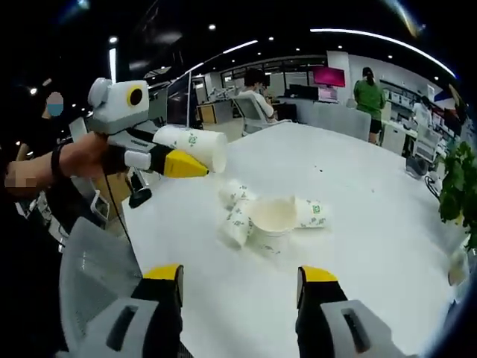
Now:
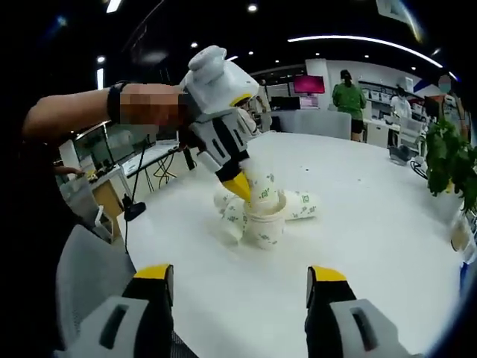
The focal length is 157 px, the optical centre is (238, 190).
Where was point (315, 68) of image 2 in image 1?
[337, 61]
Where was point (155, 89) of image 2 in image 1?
moved
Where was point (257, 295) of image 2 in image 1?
[254, 304]
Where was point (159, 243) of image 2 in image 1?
[162, 237]
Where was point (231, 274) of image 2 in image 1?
[231, 279]
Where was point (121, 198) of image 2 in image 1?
[129, 176]
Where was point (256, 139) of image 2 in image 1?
[270, 127]
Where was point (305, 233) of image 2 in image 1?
[311, 244]
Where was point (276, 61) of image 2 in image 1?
[297, 49]
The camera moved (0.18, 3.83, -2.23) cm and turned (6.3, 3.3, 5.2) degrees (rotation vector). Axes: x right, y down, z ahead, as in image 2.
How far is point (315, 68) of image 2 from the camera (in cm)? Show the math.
Match in image 1: (337, 61)
Lens distortion: too large to triangulate
Estimated depth ≈ 299.0 cm
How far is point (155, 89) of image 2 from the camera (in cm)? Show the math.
Match in image 1: it moved, so can't triangulate
Estimated depth ≈ 15.2 cm
